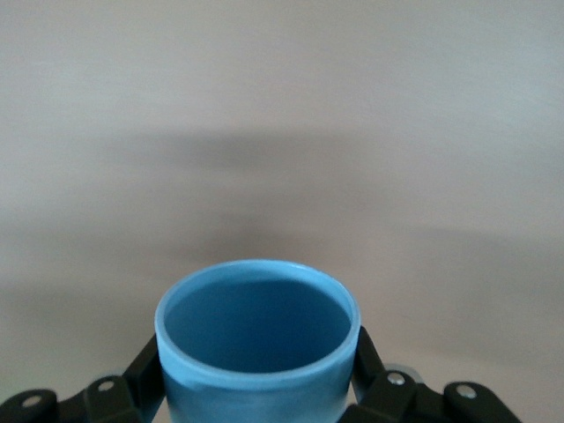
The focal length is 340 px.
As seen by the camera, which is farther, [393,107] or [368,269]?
[368,269]

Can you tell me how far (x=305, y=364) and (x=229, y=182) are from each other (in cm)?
18.9

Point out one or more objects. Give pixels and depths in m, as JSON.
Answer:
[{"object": "cup", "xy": [256, 352], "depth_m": 0.169}]

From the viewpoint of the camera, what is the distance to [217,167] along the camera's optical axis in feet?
1.021

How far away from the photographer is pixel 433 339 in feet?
1.009

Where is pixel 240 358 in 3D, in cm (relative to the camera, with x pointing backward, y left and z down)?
(-16.8, 2.2, 7.2)

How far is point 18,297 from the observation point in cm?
41.2

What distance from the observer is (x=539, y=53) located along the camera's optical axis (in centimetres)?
23.5

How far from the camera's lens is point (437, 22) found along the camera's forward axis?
243mm

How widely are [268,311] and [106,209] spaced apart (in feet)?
0.858

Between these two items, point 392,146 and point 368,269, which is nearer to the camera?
point 392,146

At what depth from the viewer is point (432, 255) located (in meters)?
0.288

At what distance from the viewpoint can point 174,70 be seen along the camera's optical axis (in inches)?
11.64

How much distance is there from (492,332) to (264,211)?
8.87 inches

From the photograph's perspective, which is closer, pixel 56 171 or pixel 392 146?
pixel 392 146

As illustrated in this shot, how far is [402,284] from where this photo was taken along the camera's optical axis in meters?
0.301

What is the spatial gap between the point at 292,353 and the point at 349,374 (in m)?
0.049

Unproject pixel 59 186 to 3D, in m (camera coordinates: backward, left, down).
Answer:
(-0.356, 0.237, -0.028)
